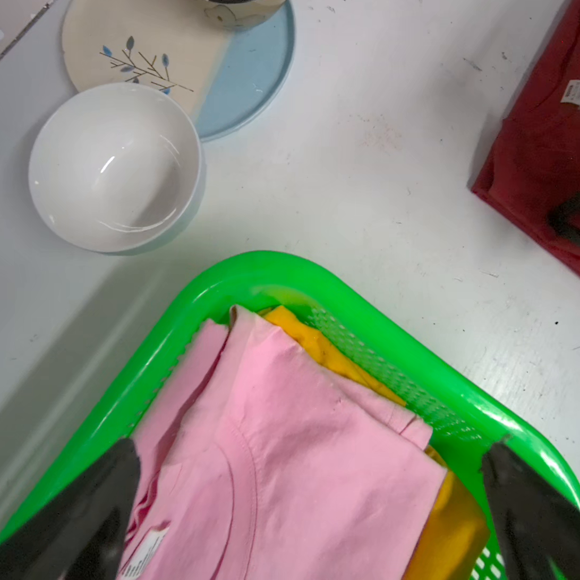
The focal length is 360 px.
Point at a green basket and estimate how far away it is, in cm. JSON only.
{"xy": [340, 306], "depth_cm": 20.7}
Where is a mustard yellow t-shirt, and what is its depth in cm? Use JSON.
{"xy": [307, 340], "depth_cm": 25.3}
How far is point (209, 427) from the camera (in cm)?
20.6
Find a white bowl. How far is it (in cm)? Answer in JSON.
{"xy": [113, 167], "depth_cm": 28.5}
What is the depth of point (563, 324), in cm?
30.4
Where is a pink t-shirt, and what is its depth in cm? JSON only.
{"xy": [296, 467], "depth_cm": 23.3}
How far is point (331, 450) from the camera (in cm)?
23.2
